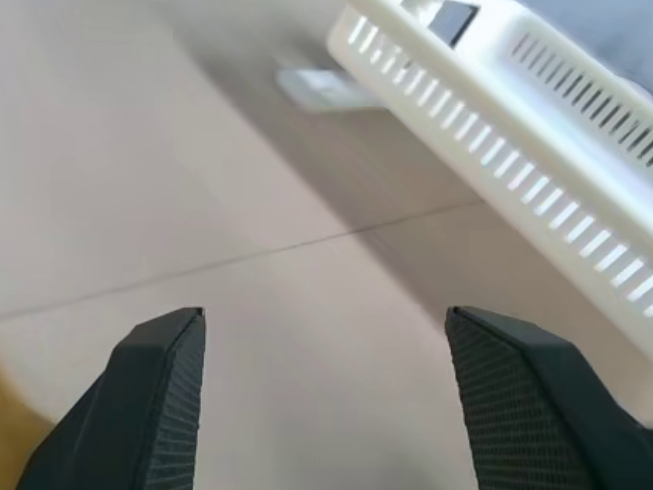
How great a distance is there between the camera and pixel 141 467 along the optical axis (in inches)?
2.31

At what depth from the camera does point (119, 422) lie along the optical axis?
0.06 m

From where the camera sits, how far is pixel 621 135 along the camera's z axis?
1.728ft

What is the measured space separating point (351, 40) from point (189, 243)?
0.548 feet

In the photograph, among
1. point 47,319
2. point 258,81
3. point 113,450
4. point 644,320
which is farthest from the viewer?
point 258,81

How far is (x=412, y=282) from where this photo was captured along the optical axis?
0.35m

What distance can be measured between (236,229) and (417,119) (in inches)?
4.78

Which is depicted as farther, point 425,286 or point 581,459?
point 425,286

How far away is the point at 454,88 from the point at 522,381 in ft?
0.89

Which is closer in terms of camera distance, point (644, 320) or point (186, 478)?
point (186, 478)

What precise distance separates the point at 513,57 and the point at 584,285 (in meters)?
0.32

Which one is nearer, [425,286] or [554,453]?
[554,453]

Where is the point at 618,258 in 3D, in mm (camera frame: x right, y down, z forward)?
(133, 7, 287)

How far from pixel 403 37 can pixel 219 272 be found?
0.541ft

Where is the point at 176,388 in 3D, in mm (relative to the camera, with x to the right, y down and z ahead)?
(-19, 18, 74)

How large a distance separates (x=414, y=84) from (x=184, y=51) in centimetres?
17.5

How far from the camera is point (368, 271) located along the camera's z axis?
1.109 feet

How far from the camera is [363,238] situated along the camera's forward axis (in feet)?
1.18

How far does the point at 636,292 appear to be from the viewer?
0.29 meters

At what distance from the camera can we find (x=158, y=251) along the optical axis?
10.58 inches

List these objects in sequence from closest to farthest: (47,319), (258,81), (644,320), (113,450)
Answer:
1. (113,450)
2. (47,319)
3. (644,320)
4. (258,81)

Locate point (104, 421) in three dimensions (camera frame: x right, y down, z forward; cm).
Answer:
(-2.4, 1.9, 6.4)

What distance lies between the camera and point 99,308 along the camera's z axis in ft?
0.75
